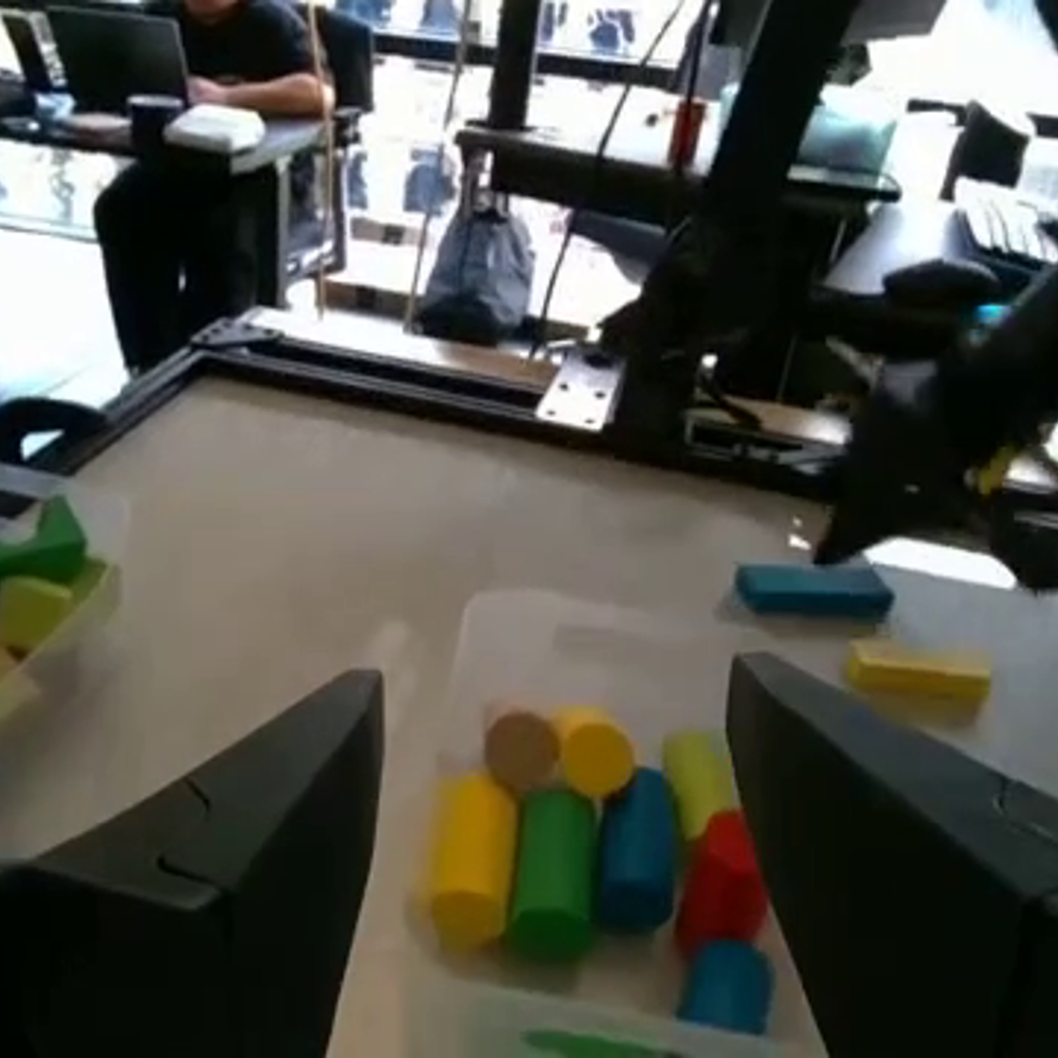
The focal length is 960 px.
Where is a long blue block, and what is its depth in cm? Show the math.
Position in the image: (730, 974)
Edges: (689, 977), (770, 993)
Size in the image = √((770 − 689)² + (993 − 977)²) = 83 px
Actual size ≈ 2.7 cm
Depth = focal length × actual size ÷ size in the image = 960 × 2.7 ÷ 83 = 31.2 cm
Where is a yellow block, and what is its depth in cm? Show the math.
Position in the image: (891, 671)
Edges: (847, 663), (988, 678)
Size in the image = √((988 − 847)² + (678 − 663)²) = 142 px
Actual size ≈ 7.3 cm
Depth = focal length × actual size ÷ size in the image = 960 × 7.3 ÷ 142 = 49.4 cm
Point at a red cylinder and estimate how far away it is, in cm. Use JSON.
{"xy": [724, 900], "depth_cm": 33.0}
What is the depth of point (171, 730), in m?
0.442
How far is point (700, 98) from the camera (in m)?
1.023
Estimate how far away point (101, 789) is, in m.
0.407
